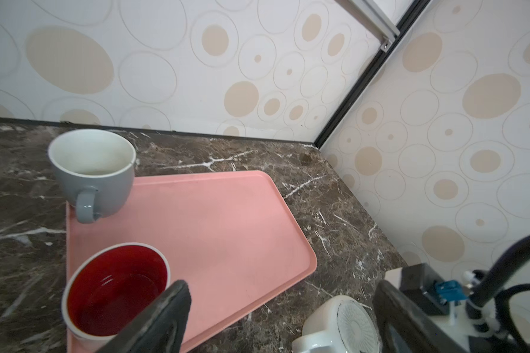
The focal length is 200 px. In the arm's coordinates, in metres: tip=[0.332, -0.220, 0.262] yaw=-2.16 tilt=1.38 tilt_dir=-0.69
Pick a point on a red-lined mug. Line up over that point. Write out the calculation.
Red-lined mug: at (115, 287)
Spot straight below the gripper: below the picture
Offset right in the picture ~ -0.106 m
Offset up in the picture ~ 0.074 m
Picture right, in the arm's axes = (cos(yaw), sin(yaw)) = (cos(-2.16), sin(-2.16)) = (-0.556, -0.831)
Picture up, in the arm's axes = (-sin(yaw), cos(yaw)) = (0.831, -0.556)
Move = offset right * picture right + offset up * picture up = -0.106 * (-0.556, -0.831) + 0.074 * (0.831, -0.556) = (0.120, 0.047) m
Goal = tip + move = (0.332, -0.220) + (0.120, 0.047) = (0.452, -0.173) m
Distance to move = sqrt(0.120**2 + 0.047**2) = 0.129 m
Lined up before the move (within 0.02 m)? 0.129 >= 0.02, so no
